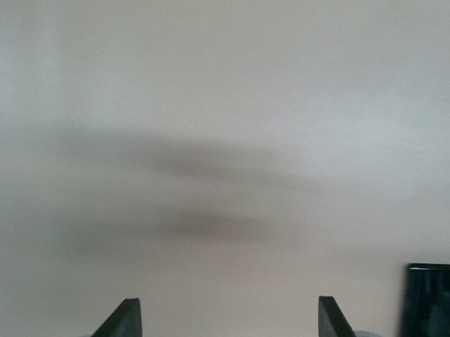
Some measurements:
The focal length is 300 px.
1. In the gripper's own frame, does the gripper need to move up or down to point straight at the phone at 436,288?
down
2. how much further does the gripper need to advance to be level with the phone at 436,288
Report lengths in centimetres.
roughly 17.4 cm
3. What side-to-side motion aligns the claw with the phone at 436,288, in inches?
8.8 in to the right
